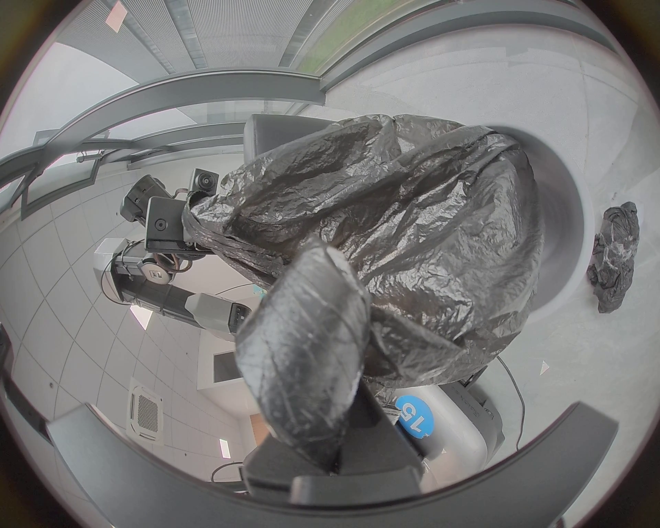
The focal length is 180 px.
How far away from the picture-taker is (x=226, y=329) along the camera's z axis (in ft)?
1.26

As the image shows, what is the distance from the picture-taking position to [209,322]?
0.38 metres

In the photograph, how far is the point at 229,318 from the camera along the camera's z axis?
1.293ft
